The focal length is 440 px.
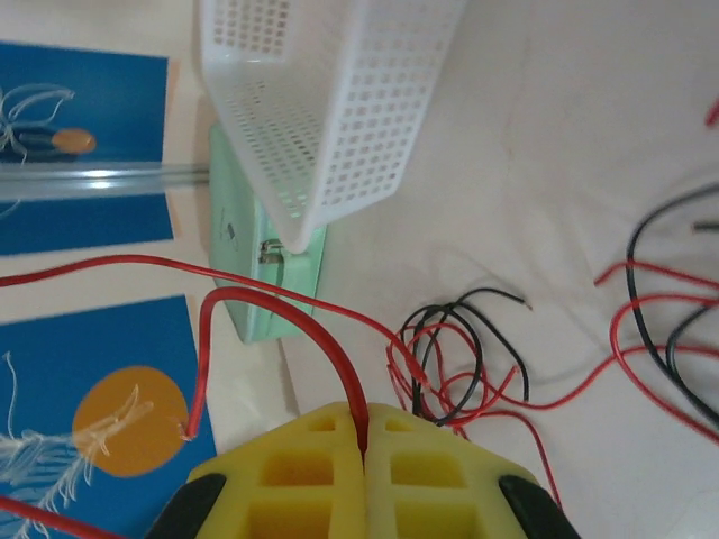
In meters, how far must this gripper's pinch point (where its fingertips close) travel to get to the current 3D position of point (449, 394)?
0.290

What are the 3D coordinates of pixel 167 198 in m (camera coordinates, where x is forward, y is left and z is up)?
(0.835, 0.359, 0.135)

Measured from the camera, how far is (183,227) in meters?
0.826

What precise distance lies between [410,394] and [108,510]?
0.506 m

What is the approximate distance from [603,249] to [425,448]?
0.207 meters

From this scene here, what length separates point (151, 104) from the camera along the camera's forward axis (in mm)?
680

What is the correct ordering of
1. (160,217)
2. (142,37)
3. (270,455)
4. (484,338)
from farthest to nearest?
(160,217), (142,37), (484,338), (270,455)

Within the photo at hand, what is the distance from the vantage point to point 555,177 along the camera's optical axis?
0.255 metres

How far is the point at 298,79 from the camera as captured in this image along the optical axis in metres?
0.523

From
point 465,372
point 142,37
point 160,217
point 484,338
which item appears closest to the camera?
point 484,338

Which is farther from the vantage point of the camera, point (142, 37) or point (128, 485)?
point (128, 485)

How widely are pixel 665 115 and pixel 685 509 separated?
0.627 feet

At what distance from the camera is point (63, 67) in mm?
577

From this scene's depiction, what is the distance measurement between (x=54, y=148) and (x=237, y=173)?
15.88 inches

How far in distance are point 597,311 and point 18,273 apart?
818mm

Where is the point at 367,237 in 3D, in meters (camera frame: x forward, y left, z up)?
(0.449, -0.011, 0.032)

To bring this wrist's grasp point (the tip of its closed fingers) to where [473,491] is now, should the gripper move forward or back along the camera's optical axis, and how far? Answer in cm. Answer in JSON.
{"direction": "back", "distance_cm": 3.3}

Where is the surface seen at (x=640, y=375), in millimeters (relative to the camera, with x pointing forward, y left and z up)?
(227, -147, -55)

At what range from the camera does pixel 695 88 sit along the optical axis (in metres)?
0.190

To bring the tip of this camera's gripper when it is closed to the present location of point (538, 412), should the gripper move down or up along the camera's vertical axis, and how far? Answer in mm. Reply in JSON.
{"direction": "down", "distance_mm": 60}

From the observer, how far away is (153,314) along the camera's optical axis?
0.744 meters

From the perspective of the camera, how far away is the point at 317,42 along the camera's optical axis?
0.474 meters

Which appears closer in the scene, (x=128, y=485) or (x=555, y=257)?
(x=555, y=257)

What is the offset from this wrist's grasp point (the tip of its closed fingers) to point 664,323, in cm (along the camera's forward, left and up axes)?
(11.9, -14.9, 0.7)

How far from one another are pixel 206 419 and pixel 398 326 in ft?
1.486

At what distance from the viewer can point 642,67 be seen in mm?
207

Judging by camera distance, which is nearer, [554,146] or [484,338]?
[554,146]
